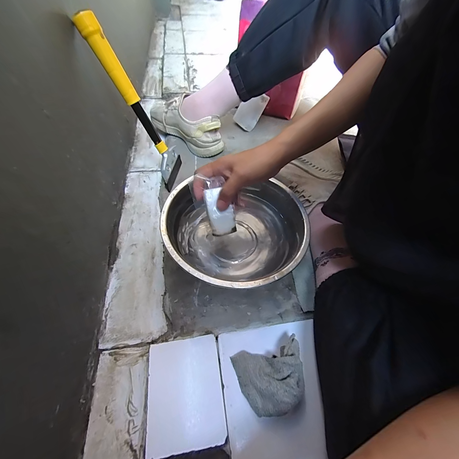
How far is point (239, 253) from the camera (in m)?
0.321
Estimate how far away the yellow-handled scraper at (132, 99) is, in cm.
44.1
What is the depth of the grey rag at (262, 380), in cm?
27.9
